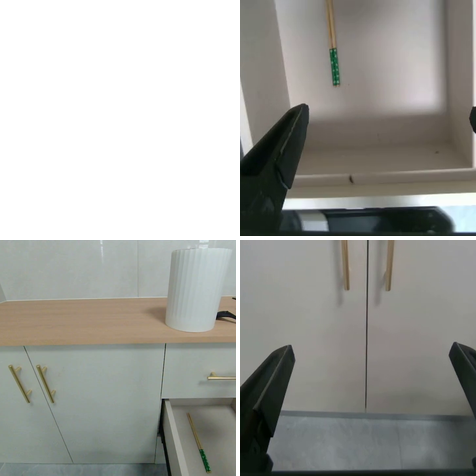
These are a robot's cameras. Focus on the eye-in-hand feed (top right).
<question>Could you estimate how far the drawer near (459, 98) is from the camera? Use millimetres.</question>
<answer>338 millimetres.</answer>
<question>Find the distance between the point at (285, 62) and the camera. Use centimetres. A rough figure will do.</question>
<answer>45 centimetres.</answer>
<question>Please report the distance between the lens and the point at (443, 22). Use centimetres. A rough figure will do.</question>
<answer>40 centimetres.</answer>
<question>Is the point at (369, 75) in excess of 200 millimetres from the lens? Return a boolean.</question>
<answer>True</answer>
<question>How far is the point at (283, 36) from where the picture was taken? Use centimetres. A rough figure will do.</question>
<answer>44 centimetres.</answer>
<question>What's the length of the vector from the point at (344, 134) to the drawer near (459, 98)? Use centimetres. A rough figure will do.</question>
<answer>24 centimetres.</answer>
